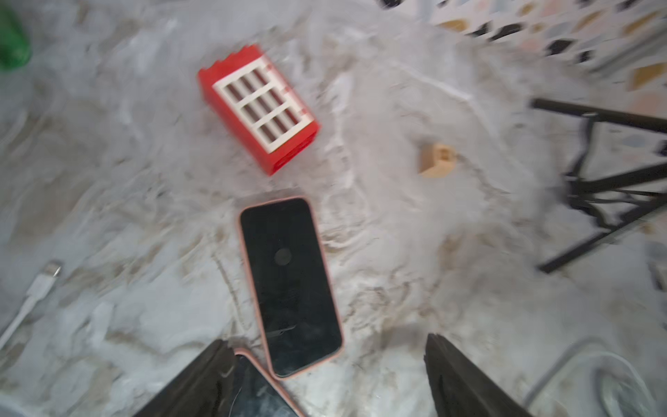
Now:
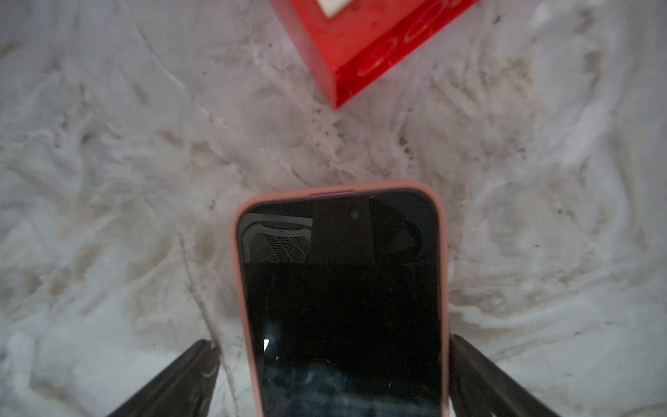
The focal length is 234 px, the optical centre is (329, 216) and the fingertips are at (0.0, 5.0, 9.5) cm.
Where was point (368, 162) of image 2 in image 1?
[284, 192]
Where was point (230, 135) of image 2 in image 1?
[229, 188]
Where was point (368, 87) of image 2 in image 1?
[281, 168]
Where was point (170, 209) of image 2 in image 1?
[202, 220]
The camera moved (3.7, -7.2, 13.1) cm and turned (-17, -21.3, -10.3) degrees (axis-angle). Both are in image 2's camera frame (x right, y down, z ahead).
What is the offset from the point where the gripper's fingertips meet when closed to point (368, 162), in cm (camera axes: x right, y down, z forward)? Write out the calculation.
Match in image 1: (284, 192)
Lens distortion: small
With the camera's turn undone = (284, 192) rotated by (17, 21.3, 10.3) degrees = (384, 116)
Disparity in y = 116 - 162 = -46 px
Pixels from centre = 116 - 216 = -100 px
Depth = (focal length * move down - pixels from centre * move ahead) / disparity = (234 * (-7.2) - (-100) * 13.1) / (-46) = (-1684.8 - (-1310)) / (-46) = -374.8 / (-46) = 8.1 cm
Right of the camera: about 1.3 cm
Down from the camera: about -1.7 cm
Offset = (right, down, depth) - fingertips = (1.3, -1.7, 8.1) - (0.0, 5.0, 9.5) = (1.3, -6.7, -1.4) cm
Between the fingers? no
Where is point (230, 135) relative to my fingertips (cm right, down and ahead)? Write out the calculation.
Match in image 1: (229, 188)
Lens distortion: small
With the camera's turn undone = (229, 188) rotated by (17, 21.3, 10.3) degrees = (330, 107)
Disparity in x = 330 - 230 = 100 px
Pixels from centre = 330 - 329 = 1 px
Depth = (focal length * move right - pixels from centre * move ahead) / disparity = (234 * 3.7 - 1 * 13.1) / 100 = (865.8 - 13.1) / 100 = 852.7 / 100 = 8.5 cm
Right of the camera: about -3.6 cm
Down from the camera: about -2.8 cm
Offset = (right, down, depth) - fingertips = (-3.6, -2.8, 8.5) - (0.0, 5.0, 9.5) = (-3.6, -7.8, -1.0) cm
Between the fingers? no
